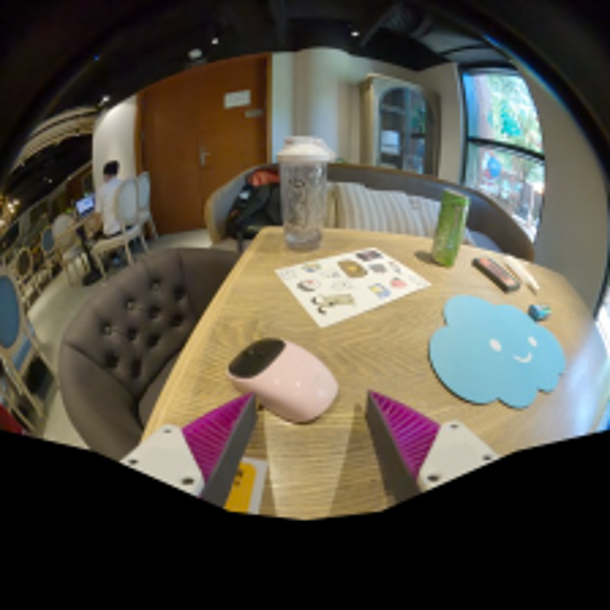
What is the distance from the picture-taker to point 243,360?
0.21 meters

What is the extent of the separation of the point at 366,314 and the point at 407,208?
109.6cm

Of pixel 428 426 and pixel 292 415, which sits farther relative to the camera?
pixel 292 415

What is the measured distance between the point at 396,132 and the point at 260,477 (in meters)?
2.83

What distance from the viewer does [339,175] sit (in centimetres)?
132.3

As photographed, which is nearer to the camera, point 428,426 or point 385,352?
point 428,426

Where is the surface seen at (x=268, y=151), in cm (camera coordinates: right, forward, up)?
(-44.3, 238.6, 182.3)

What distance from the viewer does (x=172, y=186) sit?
2542mm

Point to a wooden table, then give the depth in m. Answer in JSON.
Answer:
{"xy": [341, 341], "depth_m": 0.262}

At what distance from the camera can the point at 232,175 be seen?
101.76 inches

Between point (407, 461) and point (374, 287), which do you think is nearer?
point (407, 461)

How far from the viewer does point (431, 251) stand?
43.4 cm

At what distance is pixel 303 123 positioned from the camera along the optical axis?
2.14 m

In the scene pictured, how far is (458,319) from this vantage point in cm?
28.3

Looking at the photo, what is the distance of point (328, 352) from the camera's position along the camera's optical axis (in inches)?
9.83

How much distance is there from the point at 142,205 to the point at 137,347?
2.79 metres

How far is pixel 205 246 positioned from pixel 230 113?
1765 millimetres

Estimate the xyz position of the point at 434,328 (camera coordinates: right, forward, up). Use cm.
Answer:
(16.7, 27.5, -3.1)
